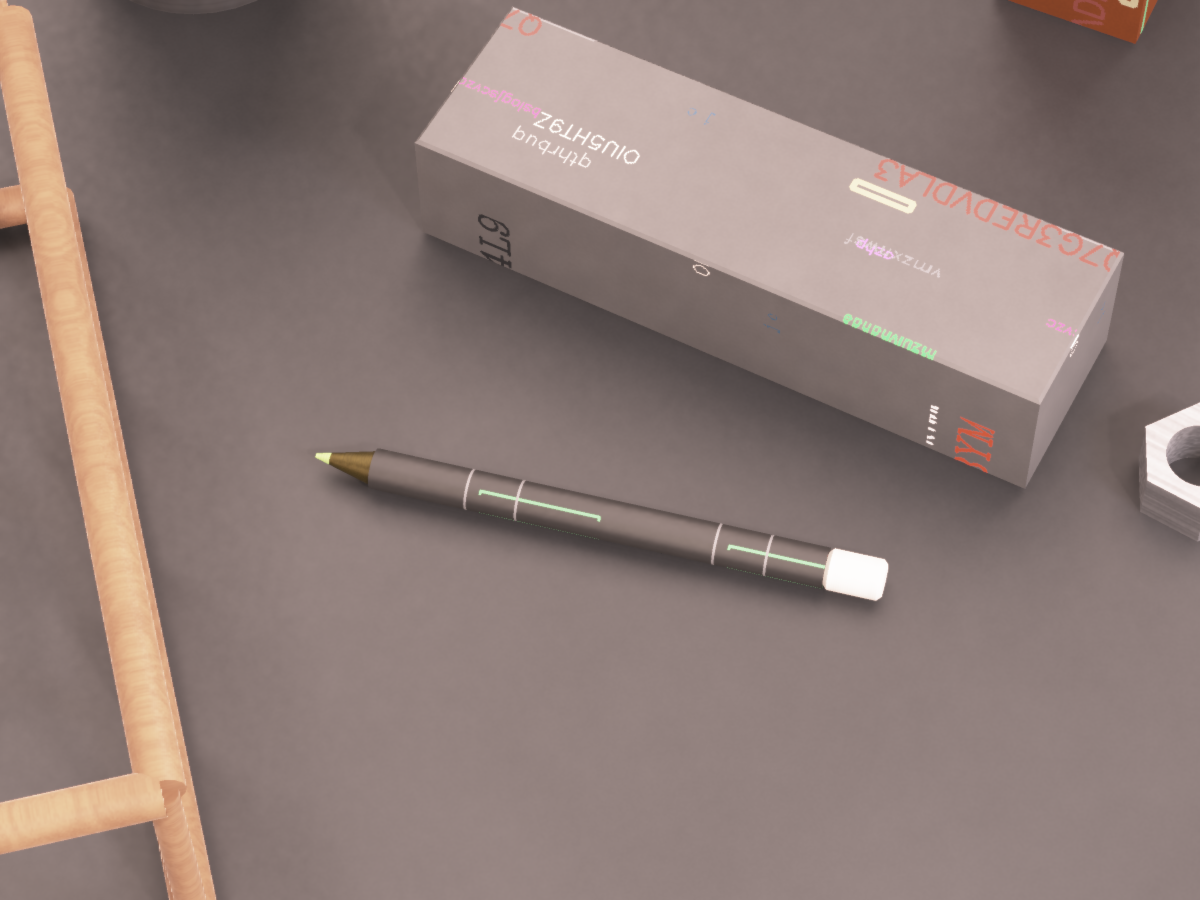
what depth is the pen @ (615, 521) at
29.7 in
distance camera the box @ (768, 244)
30.0 in
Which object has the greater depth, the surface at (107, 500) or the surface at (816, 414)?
the surface at (816, 414)
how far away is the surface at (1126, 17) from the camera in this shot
32.8 in
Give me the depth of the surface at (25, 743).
28.9 in
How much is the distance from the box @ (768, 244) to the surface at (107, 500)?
6.8 in
